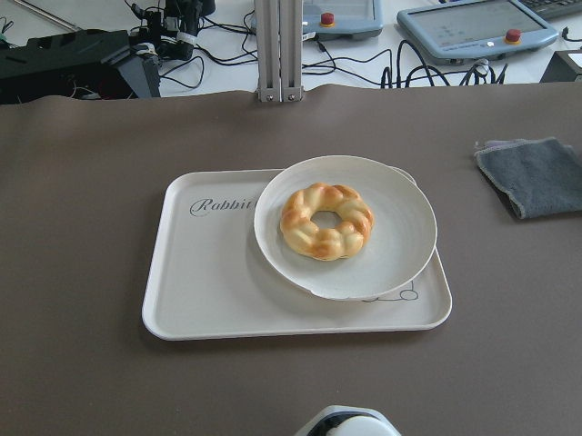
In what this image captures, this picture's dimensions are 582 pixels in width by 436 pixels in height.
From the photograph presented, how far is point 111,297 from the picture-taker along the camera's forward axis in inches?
17.18

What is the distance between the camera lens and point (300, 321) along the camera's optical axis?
1.368ft

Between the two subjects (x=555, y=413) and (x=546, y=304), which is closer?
(x=555, y=413)

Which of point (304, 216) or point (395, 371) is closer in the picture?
point (395, 371)

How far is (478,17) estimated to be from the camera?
3.194 ft

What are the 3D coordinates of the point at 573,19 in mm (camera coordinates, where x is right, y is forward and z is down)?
(688, 1023, -491)

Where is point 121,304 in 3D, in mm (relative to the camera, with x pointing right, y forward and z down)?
(-174, 432, 86)

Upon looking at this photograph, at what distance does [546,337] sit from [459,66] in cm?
66.1

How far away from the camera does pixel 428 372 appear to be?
1.266 ft

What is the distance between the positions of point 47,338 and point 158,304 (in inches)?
4.23

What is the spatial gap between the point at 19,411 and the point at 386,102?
58.9 centimetres

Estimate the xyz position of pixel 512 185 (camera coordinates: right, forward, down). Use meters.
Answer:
(0.274, 0.524, -0.043)

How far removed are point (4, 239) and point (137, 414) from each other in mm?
274

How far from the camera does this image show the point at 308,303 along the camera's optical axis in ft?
1.41

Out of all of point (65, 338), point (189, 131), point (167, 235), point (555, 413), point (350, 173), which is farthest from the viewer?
point (189, 131)

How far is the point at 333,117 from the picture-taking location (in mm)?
624

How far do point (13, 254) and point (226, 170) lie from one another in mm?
263

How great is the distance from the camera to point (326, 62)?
90.9 cm

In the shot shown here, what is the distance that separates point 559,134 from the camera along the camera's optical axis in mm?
596

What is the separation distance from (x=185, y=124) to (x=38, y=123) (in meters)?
0.22

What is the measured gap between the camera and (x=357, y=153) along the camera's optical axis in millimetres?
574

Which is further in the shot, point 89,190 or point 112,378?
point 89,190

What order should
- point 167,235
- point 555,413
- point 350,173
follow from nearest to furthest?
point 555,413 → point 167,235 → point 350,173
